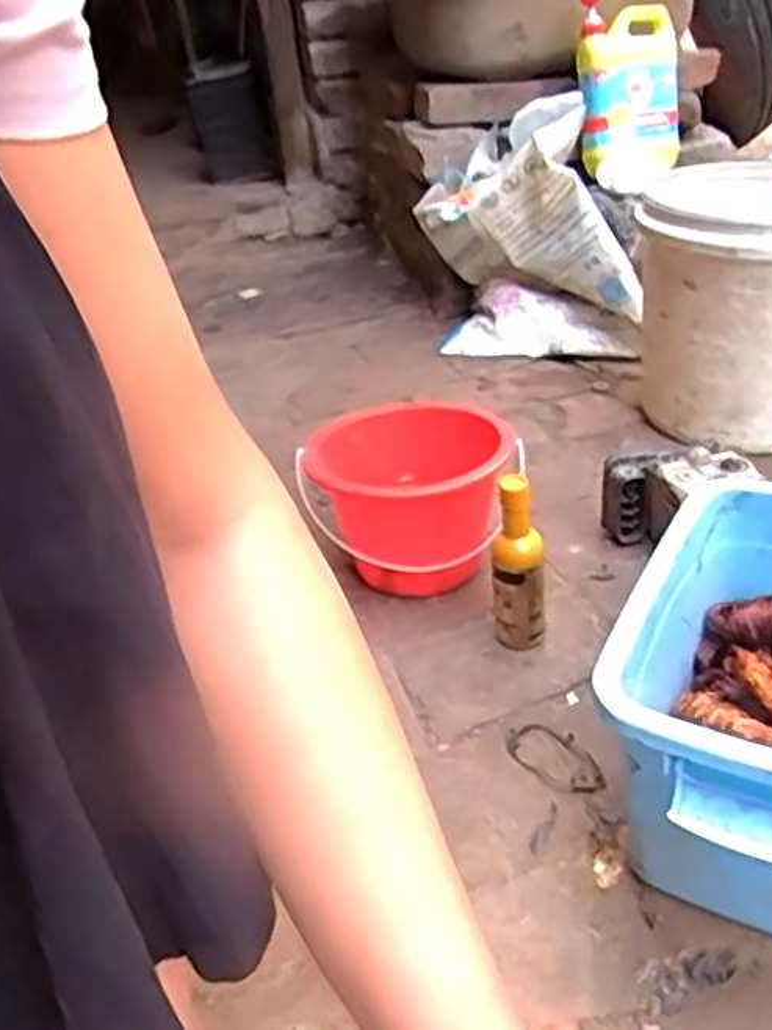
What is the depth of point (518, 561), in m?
0.724
